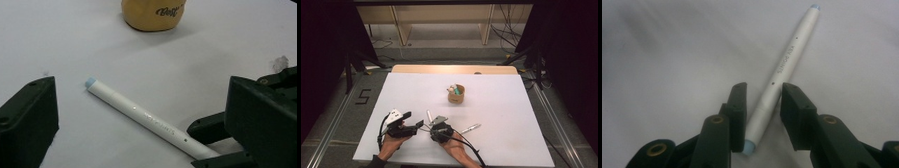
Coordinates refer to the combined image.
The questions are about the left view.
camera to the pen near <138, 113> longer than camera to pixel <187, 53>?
nope
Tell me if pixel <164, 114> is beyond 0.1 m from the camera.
yep
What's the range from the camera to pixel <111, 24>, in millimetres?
296 mm
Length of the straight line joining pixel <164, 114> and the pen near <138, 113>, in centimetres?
2.9 cm
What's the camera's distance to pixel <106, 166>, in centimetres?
16.1 cm
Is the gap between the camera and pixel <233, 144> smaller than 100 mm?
nope
